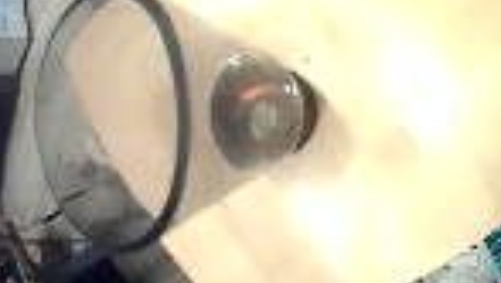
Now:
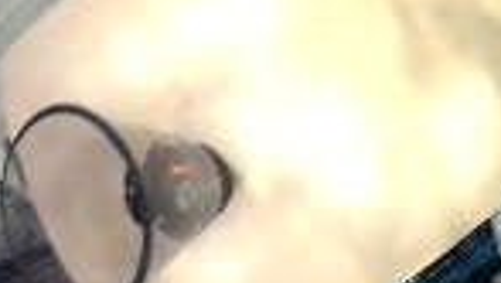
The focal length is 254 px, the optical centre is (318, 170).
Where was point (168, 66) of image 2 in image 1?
[225, 0]
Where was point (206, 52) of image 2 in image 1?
out of view
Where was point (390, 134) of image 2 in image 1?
[488, 28]
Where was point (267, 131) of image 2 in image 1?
[344, 41]
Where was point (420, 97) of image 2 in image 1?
out of view
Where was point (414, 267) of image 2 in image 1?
out of view
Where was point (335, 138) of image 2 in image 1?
[425, 37]
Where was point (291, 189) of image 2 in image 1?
[382, 103]
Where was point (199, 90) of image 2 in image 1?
[262, 14]
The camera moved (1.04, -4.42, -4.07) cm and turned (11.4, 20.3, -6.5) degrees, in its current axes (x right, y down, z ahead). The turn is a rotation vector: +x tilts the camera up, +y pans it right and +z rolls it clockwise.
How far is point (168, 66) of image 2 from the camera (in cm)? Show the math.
Match in image 1: (225, 0)
Lens distortion: too large to triangulate
Depth ≈ 32.4 cm
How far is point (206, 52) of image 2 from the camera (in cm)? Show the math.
Match in image 1: out of view, so can't triangulate
Depth ≈ 33.4 cm
